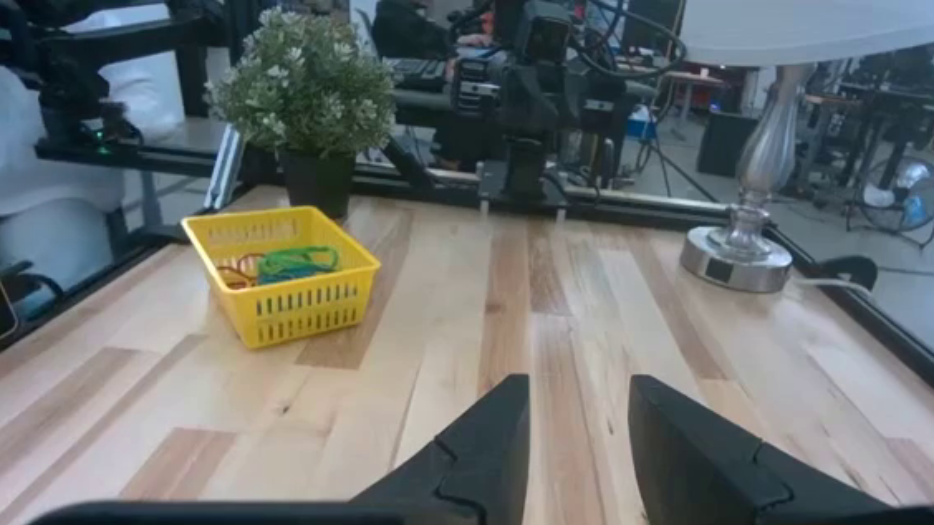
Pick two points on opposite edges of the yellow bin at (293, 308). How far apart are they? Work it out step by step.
Actual span ~ 11.4 cm
Edge pixels: (210, 285), (365, 249)
Span in pixels = sqrt((365 - 210)**2 + (285 - 249)**2) = 159 px
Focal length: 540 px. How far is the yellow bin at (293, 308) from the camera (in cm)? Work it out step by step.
Distance = focal length * actual span / span in pixels = 540 * 11.4 / 159 = 38.7 cm
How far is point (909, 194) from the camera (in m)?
3.82
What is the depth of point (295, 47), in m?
0.53
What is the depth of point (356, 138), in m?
0.56
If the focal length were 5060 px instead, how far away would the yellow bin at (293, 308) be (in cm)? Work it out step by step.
Distance = focal length * actual span / span in pixels = 5060 * 11.4 / 159 = 362.8 cm
